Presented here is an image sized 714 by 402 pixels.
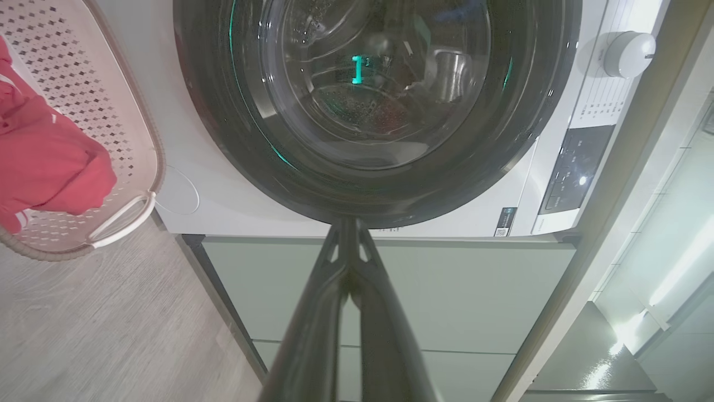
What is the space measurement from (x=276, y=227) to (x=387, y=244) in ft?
0.763

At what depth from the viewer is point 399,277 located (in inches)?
24.84

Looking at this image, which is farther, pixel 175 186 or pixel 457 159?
pixel 175 186

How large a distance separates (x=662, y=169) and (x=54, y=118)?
877 mm

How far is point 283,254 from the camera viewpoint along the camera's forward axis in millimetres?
622

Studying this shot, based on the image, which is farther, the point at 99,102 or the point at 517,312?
the point at 517,312

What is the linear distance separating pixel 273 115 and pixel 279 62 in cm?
8.0

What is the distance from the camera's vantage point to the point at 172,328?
65.2 centimetres

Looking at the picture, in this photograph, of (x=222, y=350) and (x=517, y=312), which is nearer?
(x=517, y=312)

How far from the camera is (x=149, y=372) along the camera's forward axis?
578mm

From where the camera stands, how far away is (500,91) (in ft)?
1.177

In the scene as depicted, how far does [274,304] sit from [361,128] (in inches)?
21.13

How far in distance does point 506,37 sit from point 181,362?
0.935m

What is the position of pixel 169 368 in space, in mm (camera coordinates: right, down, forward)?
(-451, 376, 636)

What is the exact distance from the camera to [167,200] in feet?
1.809

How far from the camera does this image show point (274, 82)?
42.6 cm

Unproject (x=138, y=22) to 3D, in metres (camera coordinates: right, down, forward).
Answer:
(-0.309, -0.269, 0.367)

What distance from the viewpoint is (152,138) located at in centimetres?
42.2

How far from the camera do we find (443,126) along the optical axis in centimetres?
40.8

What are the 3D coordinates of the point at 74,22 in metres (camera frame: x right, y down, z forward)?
(-0.362, -0.244, 0.322)

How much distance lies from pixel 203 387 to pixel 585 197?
1.038m

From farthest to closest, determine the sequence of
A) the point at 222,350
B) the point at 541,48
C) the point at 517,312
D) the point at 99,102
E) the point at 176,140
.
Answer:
the point at 222,350 > the point at 517,312 > the point at 176,140 > the point at 99,102 > the point at 541,48

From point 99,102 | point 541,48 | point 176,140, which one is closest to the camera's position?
point 541,48
